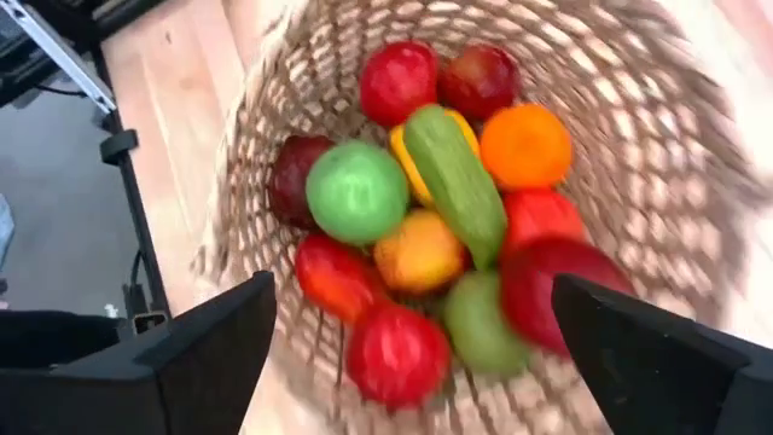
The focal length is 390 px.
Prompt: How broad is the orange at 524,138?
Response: 6.8 cm

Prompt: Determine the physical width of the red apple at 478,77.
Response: 5.8 cm

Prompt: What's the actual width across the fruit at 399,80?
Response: 6.6 cm

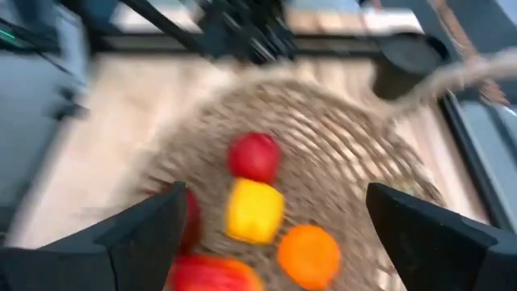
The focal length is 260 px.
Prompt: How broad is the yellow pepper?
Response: 7.1 cm

